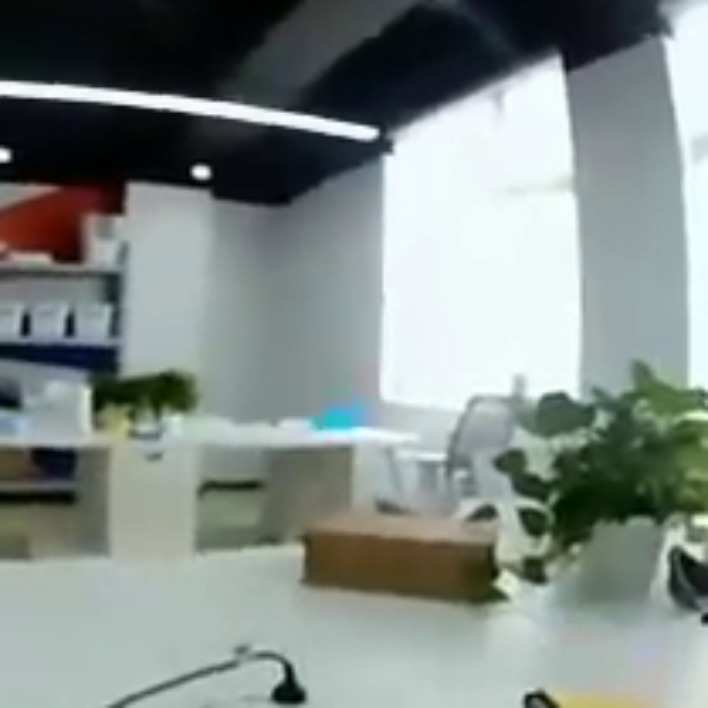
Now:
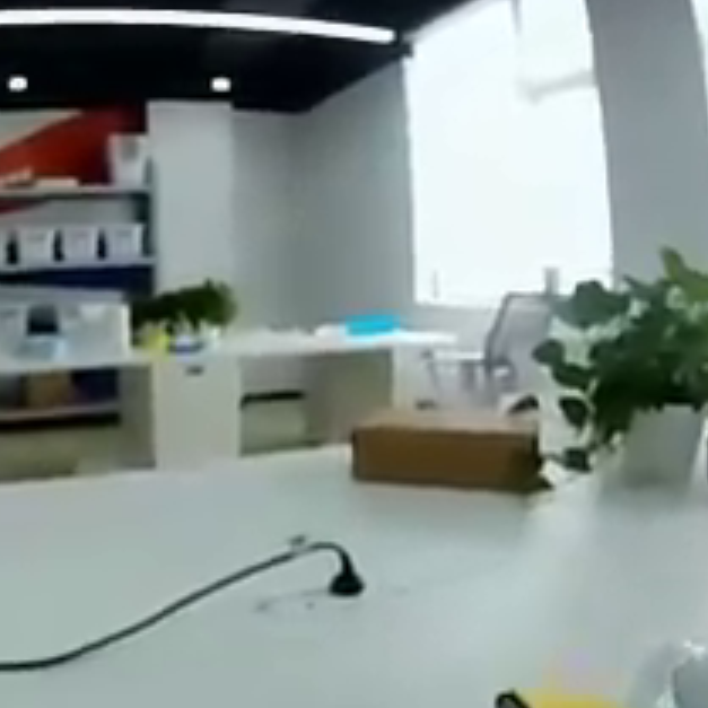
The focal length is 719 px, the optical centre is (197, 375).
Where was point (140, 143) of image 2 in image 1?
[116, 225]
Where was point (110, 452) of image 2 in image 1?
[62, 535]
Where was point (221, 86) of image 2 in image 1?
[202, 173]
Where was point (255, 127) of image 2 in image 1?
[232, 216]
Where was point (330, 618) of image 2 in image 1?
out of view
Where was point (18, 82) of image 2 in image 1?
[1, 154]
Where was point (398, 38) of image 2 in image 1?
[380, 136]
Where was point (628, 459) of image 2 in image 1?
[586, 571]
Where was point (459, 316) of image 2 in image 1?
[423, 416]
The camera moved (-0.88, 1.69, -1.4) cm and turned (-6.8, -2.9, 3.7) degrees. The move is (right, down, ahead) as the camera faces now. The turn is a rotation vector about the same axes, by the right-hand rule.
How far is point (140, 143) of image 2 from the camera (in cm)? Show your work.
Same point in image 1: (116, 225)
Lens distortion: too large to triangulate
Estimated depth ≈ 559.2 cm
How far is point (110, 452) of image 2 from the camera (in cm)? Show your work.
Same point in image 1: (62, 535)
Lens distortion: small
Corrected for the turn = (62, 535) rotated by (6.8, 2.9, -3.7) degrees = (109, 453)
Shift in x = 109 - 110 = -1 px, too small to triangulate
Estimated depth ≈ 428.1 cm
